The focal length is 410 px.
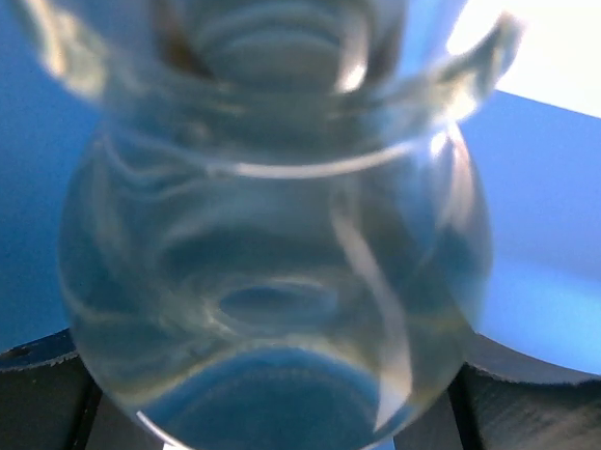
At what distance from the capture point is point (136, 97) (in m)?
0.220

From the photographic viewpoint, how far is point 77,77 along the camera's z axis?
21.6cm

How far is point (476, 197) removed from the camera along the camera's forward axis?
0.636 ft

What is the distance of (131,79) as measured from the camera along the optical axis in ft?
0.727

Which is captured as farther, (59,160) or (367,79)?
(367,79)

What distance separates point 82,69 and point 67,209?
81 millimetres

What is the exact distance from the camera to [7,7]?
22.0 cm

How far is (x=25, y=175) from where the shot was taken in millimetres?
194

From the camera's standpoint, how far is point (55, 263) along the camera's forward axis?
0.182 metres

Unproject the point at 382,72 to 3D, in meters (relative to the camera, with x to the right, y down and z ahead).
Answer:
(0.045, -0.084, 0.223)

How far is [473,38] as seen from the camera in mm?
219

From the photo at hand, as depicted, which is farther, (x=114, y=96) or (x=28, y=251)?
(x=114, y=96)

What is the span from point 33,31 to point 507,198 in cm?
25.9

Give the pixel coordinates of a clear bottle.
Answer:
[271,293]

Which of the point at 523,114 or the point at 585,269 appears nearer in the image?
the point at 585,269

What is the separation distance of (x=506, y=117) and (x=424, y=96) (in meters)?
0.043

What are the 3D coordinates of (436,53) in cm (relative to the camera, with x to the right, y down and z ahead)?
(7.4, -9.3, 22.1)

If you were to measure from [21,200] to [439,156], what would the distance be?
0.671ft
